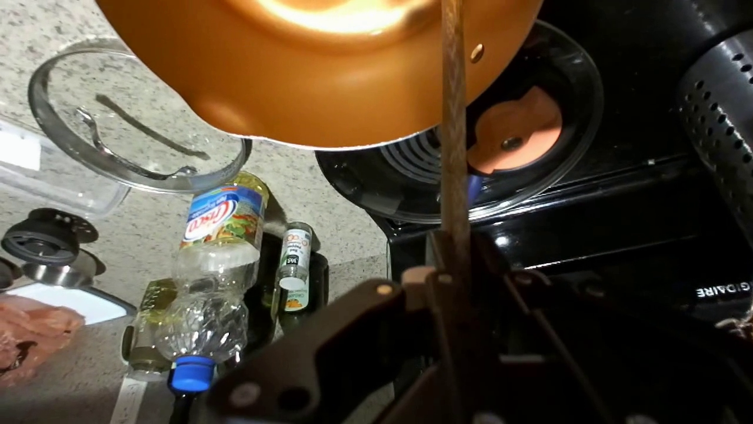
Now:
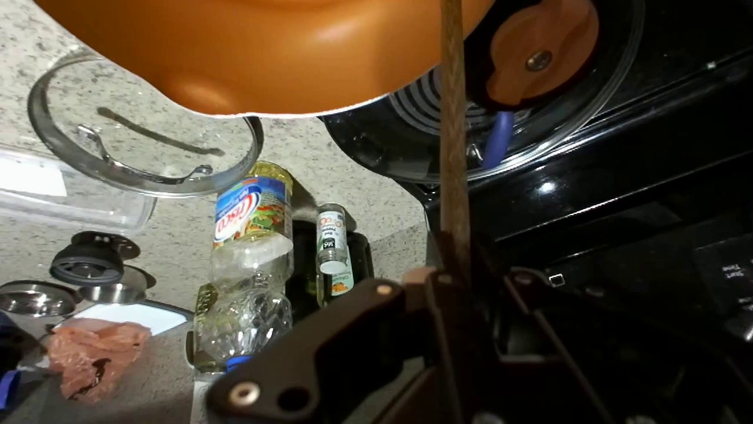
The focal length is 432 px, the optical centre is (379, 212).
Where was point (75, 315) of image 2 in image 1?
[8, 291]
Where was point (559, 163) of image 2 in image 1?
[515, 222]
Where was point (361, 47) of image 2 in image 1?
[367, 97]
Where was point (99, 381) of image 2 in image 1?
[19, 365]
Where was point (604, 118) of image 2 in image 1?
[559, 189]
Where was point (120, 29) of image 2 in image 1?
[166, 46]
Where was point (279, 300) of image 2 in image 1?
[237, 307]
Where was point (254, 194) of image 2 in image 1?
[231, 202]
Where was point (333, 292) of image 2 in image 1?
[286, 307]
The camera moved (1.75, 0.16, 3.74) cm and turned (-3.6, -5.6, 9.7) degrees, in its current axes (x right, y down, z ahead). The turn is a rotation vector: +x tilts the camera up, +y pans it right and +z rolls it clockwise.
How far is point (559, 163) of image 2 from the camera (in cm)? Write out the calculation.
Same point in image 1: (515, 222)
Lens distortion: small
Corrected for the turn = (515, 222) rotated by (3.6, 5.6, -9.7) degrees = (561, 167)
Shift in y = 167 - 163 = 4 px, too small to triangulate
Depth by eye: about 52.3 cm
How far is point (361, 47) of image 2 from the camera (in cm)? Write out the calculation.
Same point in image 1: (367, 97)
Lens distortion: small
Corrected for the turn = (367, 97) rotated by (3.6, 5.6, -9.7) degrees = (387, 68)
Shift in x = 387 - 361 = 26 px
Pixels from centre = 387 - 379 = 8 px
Depth = (focal length * move right - pixels from centre * move ahead) / shift = (432 * 1.75 - 8 * 3.74) / 26 = (756 - 29.92) / 26 = 726.08 / 26 = 27.9 cm
